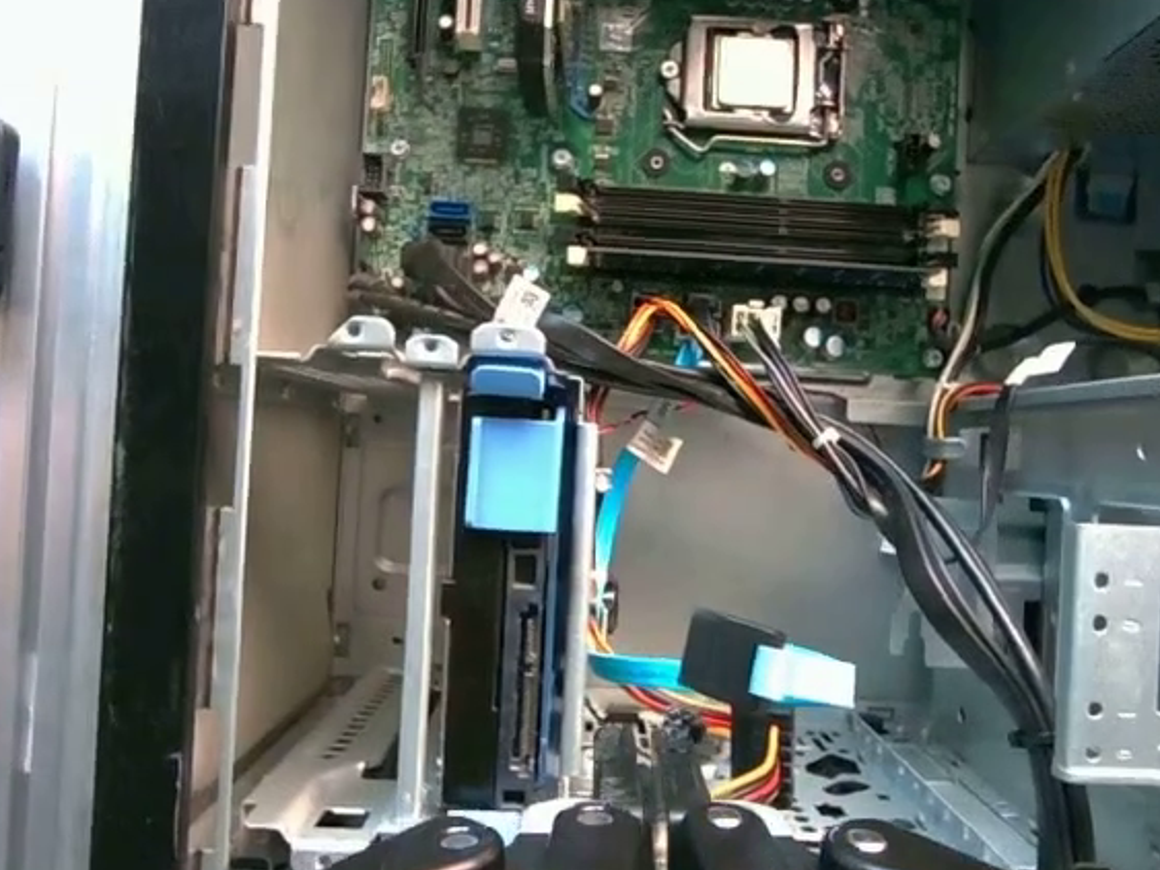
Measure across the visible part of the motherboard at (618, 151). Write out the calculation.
Physical size ≈ 24.5 cm
Edge pixels: (364, 145), (956, 159)
Apparent size = √((956 - 364)² + (159 - 145)²) = 592 px
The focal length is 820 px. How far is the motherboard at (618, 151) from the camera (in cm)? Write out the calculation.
Distance = focal length × physical size / apparent size = 820 × 24.5 / 592 = 33.9 cm
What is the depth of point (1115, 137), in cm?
31.4
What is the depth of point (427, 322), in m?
0.28
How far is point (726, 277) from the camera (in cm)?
32.4
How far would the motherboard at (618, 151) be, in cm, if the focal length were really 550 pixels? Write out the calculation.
Distance = focal length × physical size / apparent size = 550 × 24.5 / 592 = 22.8 cm
